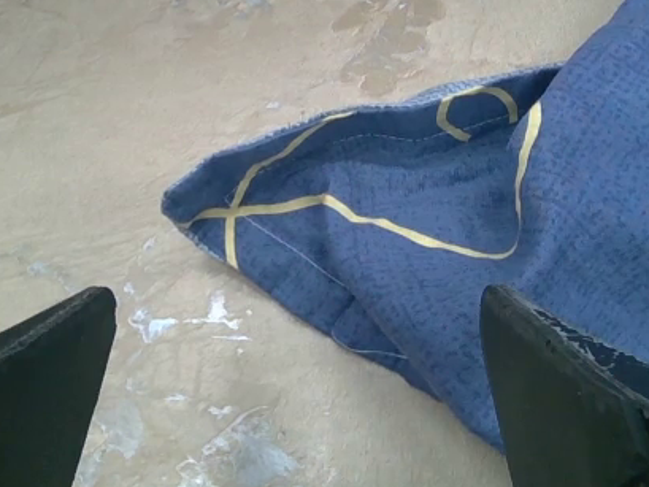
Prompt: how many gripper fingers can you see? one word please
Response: two

Prompt: How far from the camera would you say the spot at <370, 222> is? Give it in centimetres. Leave out the unit.
Response: 20.2

Prompt: How far is the spot at pixel <429, 411> located from the spot at <370, 222>? Give it in centimetres. Leave out the unit.
Response: 6.3

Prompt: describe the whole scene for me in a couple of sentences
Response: a piece of blue fabric with yellow line markings lies loosely folded on a beige surface with worn, pale patches. dark gripper fingers poke in from the lower left and lower right.

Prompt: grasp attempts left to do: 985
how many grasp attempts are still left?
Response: there are 985 grasp attempts left.

Prompt: How far does the spot at pixel <295, 471> sit from the spot at pixel <583, 259>? Give it in centimetres. Leave out the unit.
Response: 11.0

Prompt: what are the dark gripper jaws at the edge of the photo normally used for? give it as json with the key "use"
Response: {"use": "gripping and holding objects"}

